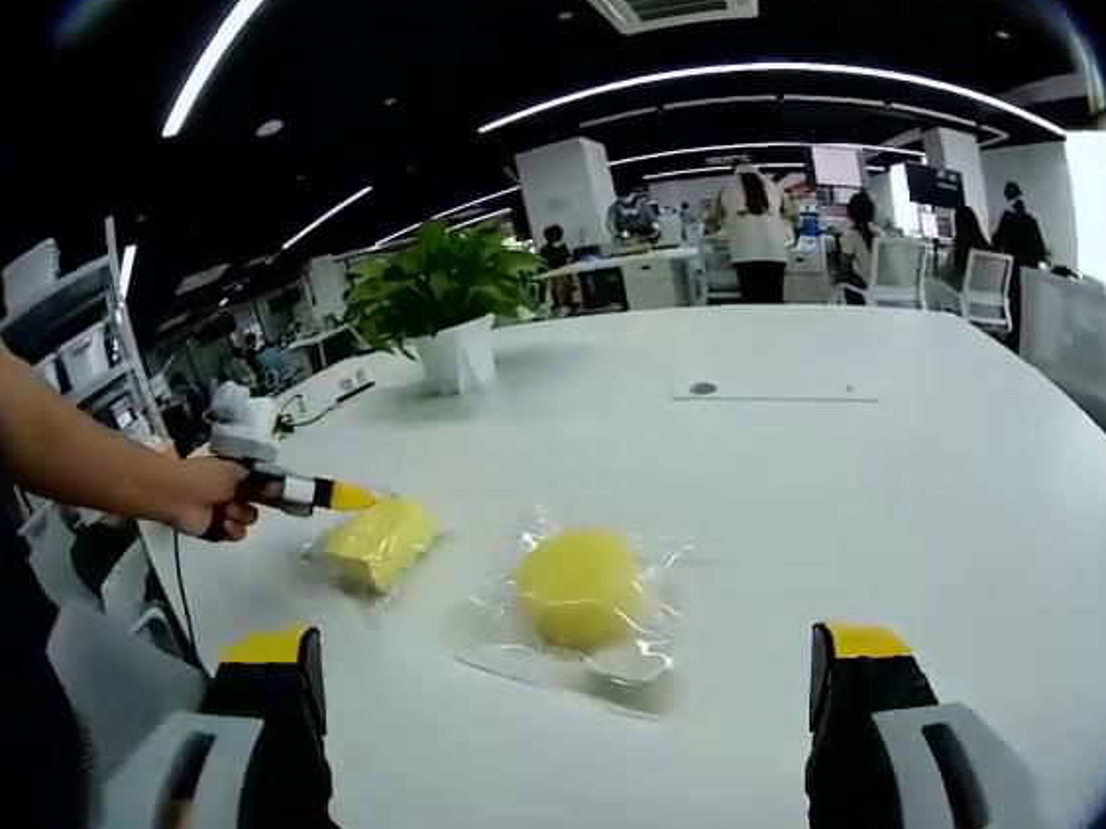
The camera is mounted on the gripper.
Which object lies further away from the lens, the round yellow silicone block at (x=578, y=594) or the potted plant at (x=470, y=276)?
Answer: The potted plant.
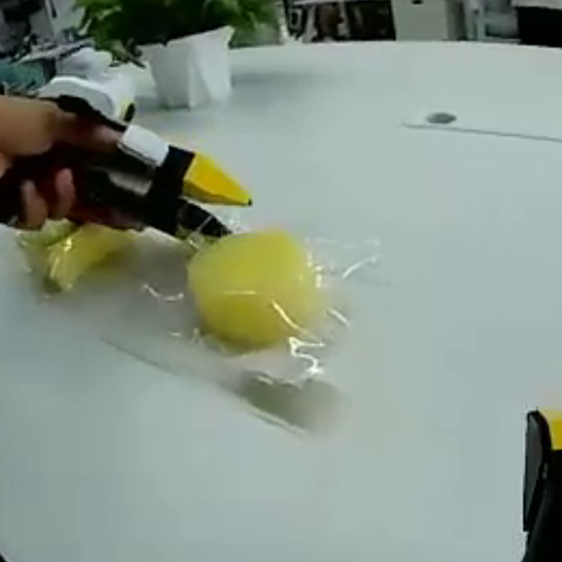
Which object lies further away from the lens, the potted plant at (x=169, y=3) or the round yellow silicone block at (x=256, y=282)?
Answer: The potted plant.
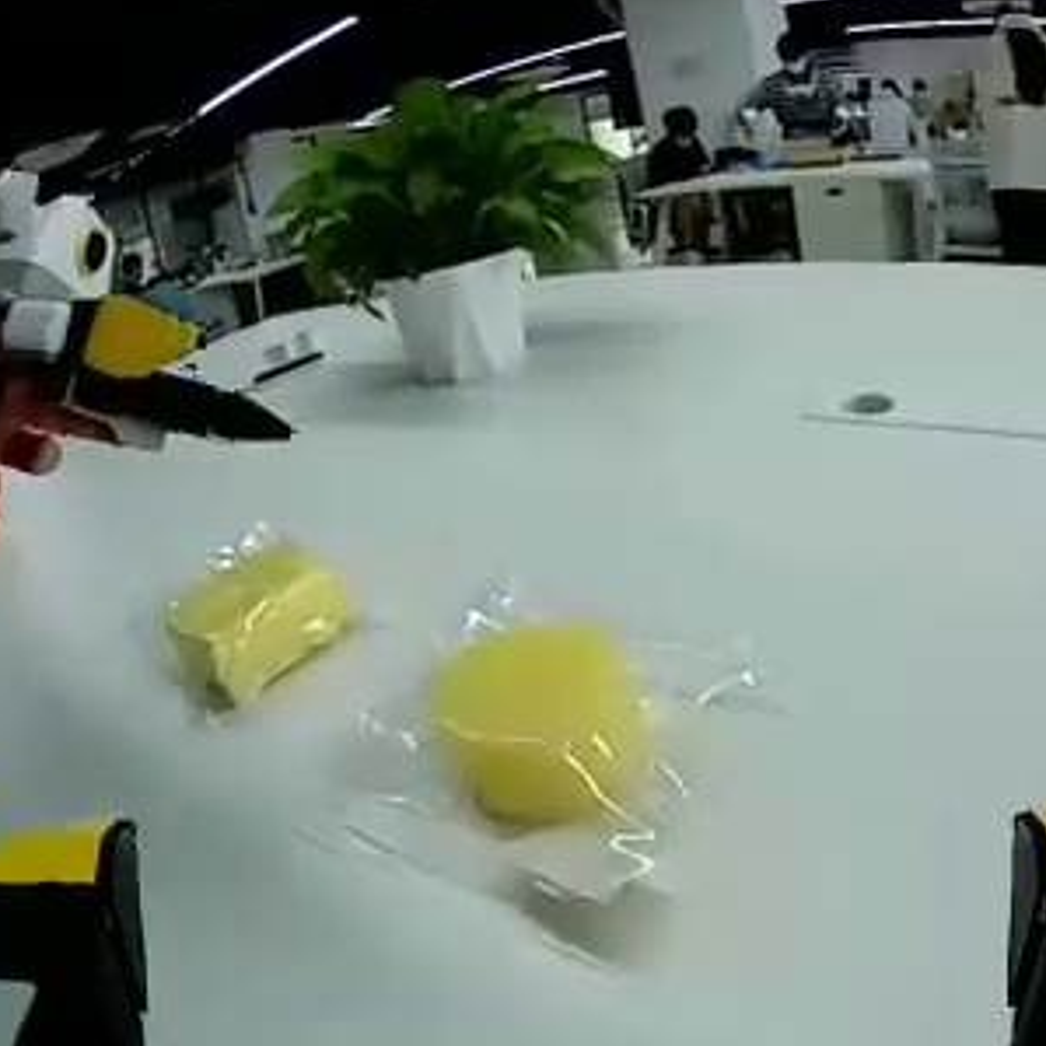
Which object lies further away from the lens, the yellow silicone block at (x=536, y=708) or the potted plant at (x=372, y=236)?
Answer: The potted plant.
